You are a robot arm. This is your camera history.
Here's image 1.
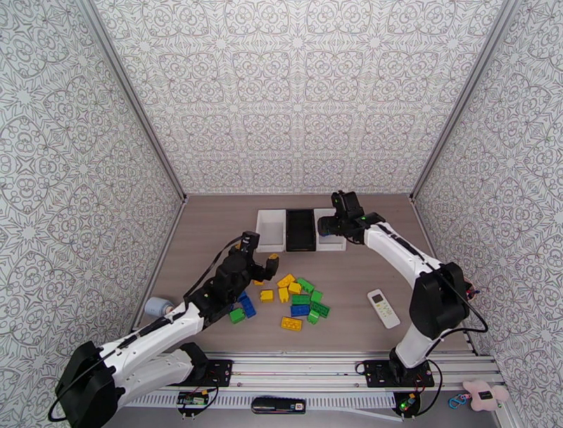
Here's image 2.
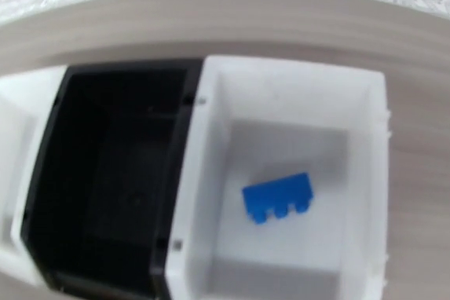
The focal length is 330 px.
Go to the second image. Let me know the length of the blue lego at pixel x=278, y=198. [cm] 4.7 cm
